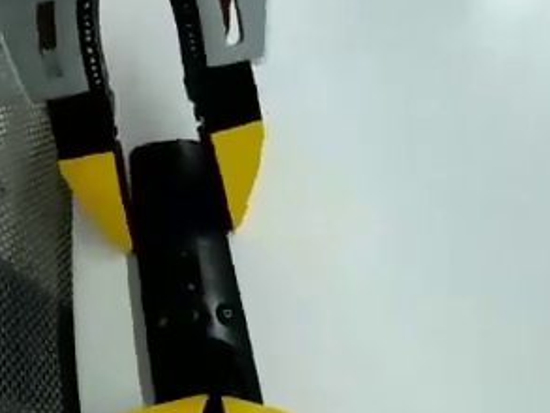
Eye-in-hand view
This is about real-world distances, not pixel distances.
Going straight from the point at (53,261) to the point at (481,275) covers 0.21 meters.
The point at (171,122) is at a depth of 0.20 meters.
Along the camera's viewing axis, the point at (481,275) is 0.18 meters out.
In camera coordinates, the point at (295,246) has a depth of 0.18 meters.
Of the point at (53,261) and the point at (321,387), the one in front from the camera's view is the point at (321,387).
